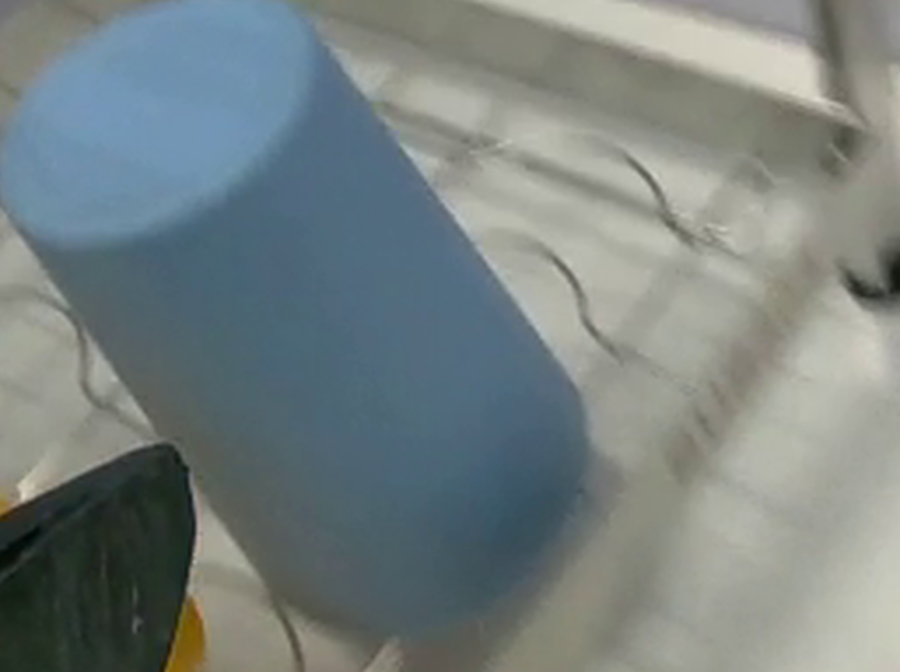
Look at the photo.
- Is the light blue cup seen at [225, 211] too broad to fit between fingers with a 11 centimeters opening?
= no
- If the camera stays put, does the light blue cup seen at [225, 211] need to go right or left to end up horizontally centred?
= right
